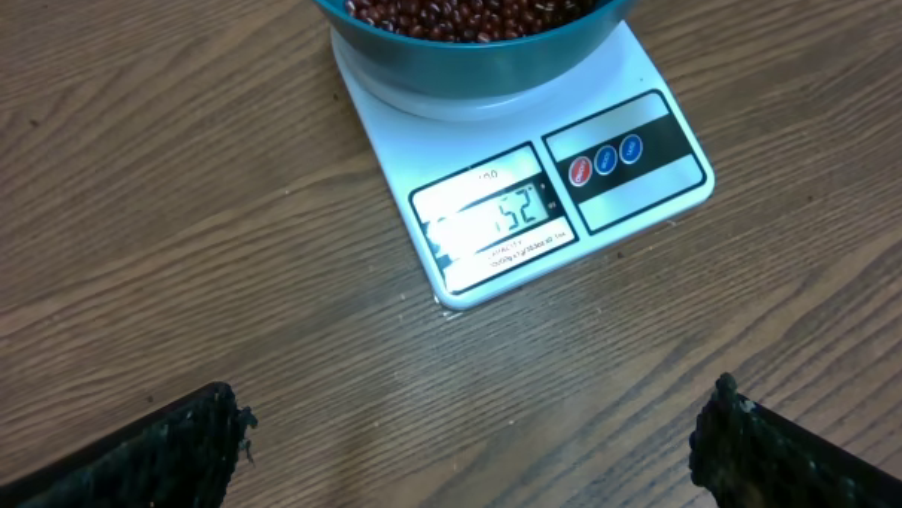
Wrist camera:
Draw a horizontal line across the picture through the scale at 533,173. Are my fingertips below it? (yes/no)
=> Yes.
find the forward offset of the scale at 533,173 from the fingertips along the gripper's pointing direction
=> 160 mm.
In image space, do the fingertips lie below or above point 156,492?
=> Above.
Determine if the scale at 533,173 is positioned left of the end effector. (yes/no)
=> No.
